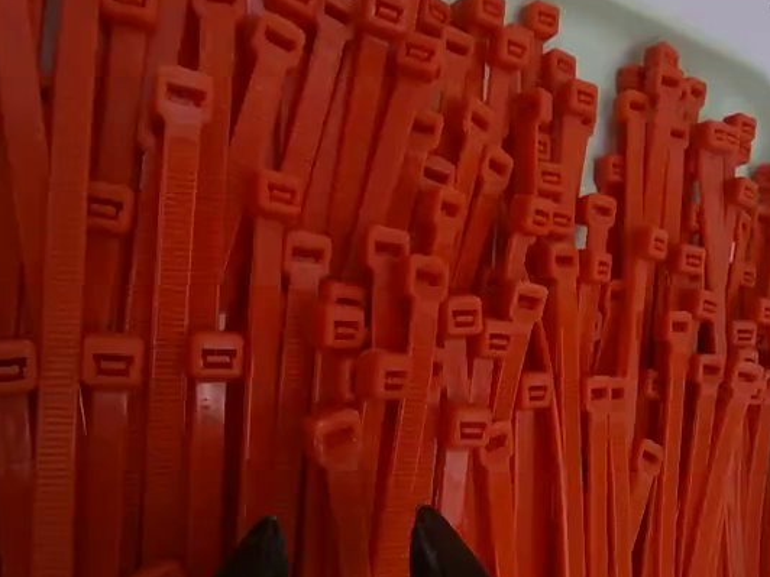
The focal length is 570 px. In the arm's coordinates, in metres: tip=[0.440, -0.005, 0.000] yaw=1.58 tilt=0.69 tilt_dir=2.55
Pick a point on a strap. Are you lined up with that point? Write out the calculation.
Strap: pixel (181, 91)
Spot straight below the gripper: (326, 528)
Offset right in the image ≈ -0.028 m
Offset up in the image ≈ 0.075 m
Image right, in the arm's axes = (cos(yaw), sin(yaw)) = (cos(1.58), sin(1.58)) = (-0.009, 1.000)
Image up, in the arm's axes = (-sin(yaw), cos(yaw)) = (-1.000, -0.009)
Move = offset right × image right + offset up × image up = -0.028 × (-0.009, 1.000) + 0.075 × (-1.000, -0.009) = (-0.075, -0.029) m
New position = tip + move = (0.440, -0.005) + (-0.075, -0.029) = (0.365, -0.034) m
Distance to move = √((-0.075)² + (-0.029)²) = 0.080 m
Lined up (within 0.02 m)? 0.080 ≥ 0.02, so no
